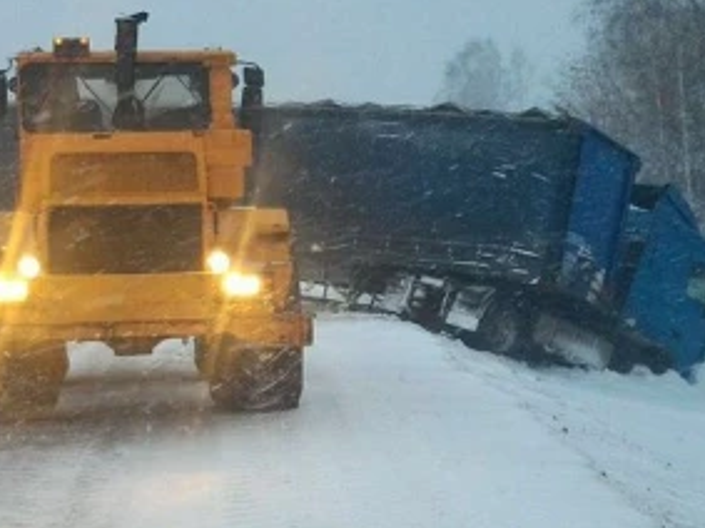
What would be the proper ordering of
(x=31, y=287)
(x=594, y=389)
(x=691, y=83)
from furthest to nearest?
(x=691, y=83) → (x=594, y=389) → (x=31, y=287)

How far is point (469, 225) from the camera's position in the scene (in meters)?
23.0

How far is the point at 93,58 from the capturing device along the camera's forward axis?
43.0 feet

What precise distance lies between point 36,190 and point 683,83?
946 inches

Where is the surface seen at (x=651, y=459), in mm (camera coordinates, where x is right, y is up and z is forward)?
(2348, -1537, 12763)

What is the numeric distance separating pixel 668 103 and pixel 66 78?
2484cm

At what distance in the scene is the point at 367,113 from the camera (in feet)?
77.4

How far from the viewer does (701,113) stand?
112ft

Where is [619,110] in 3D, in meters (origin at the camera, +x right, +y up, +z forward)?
(7.23, 4.16, 44.05)

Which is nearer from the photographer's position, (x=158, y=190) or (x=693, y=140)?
(x=158, y=190)

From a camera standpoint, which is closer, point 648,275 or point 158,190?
point 158,190

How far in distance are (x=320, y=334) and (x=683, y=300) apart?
6.45 metres

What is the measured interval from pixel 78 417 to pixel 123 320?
1.50 meters

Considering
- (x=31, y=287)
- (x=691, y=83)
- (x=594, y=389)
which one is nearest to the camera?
(x=31, y=287)

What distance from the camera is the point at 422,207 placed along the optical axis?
921 inches

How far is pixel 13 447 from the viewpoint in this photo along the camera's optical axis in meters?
11.4

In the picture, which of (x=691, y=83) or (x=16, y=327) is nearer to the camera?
(x=16, y=327)

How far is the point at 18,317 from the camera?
1182cm

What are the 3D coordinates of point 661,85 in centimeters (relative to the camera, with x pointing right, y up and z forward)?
(682, 394, 3591)

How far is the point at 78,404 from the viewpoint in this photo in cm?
1384

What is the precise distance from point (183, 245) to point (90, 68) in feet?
6.40

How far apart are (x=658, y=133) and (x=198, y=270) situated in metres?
27.0

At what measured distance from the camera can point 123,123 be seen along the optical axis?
42.6 feet
